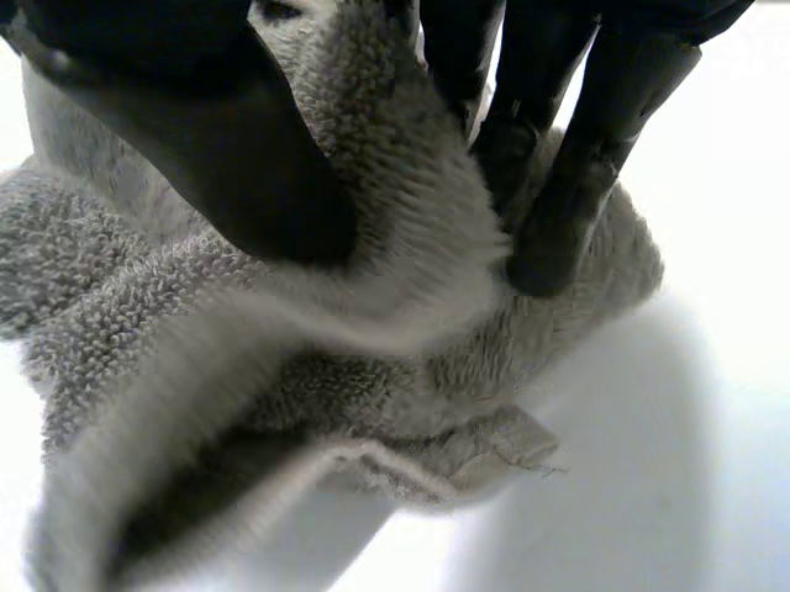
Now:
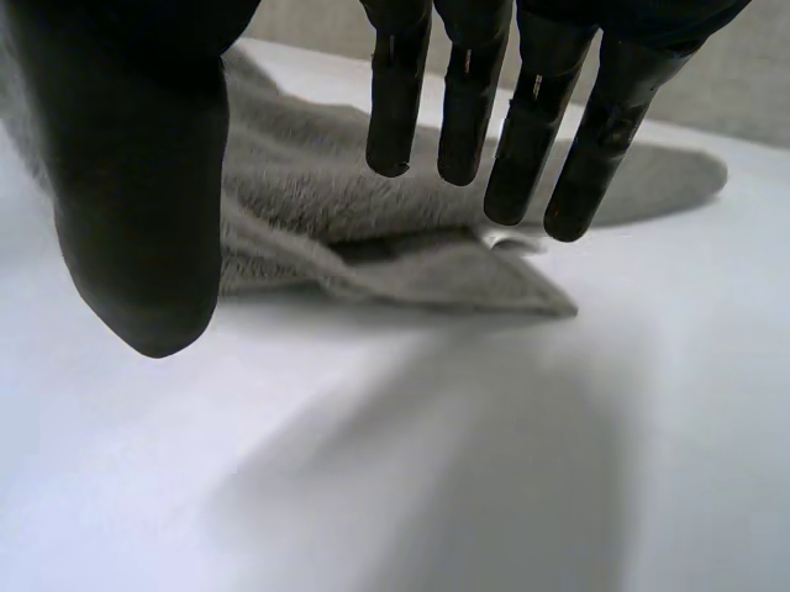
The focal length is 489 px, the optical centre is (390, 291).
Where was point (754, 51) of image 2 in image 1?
out of view
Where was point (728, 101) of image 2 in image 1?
out of view
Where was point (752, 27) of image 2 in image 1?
out of view
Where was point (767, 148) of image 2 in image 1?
out of view
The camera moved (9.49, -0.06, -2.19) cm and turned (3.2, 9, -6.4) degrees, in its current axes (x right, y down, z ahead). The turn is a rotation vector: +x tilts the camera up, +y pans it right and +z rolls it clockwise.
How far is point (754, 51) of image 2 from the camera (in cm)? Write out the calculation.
Same point in image 1: out of view, so can't triangulate
Estimated depth ≈ 52.3 cm
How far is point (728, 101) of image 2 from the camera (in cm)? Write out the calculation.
Same point in image 1: out of view, so can't triangulate
Estimated depth ≈ 55.5 cm
